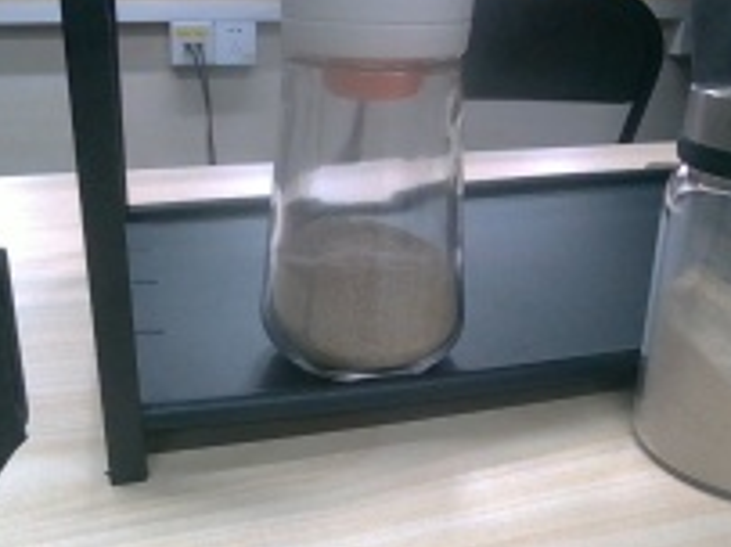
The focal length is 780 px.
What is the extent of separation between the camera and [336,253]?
26.7 centimetres

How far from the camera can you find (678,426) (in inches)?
10.46

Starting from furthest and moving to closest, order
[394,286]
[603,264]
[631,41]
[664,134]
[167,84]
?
[664,134] → [167,84] → [631,41] → [603,264] → [394,286]

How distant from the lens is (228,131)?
5.761 feet

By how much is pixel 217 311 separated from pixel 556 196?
0.274 m

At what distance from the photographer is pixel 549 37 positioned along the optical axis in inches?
48.04

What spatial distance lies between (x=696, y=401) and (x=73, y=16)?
22.0cm

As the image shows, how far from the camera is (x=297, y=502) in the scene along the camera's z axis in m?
0.252

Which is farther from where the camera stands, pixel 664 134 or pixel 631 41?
pixel 664 134

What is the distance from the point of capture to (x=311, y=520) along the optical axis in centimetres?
24.5

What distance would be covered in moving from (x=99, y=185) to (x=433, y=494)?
0.143m

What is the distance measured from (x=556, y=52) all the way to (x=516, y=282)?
0.951 meters

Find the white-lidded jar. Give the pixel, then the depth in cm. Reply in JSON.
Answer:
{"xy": [369, 152], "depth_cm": 25.1}

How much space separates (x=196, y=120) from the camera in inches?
67.88

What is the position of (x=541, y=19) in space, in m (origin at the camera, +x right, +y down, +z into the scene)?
(0.270, -0.392, 1.200)

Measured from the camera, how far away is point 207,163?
1.757 m

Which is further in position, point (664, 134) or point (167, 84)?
point (664, 134)

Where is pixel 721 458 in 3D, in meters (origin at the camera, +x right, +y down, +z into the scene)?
(0.112, 0.058, 0.256)
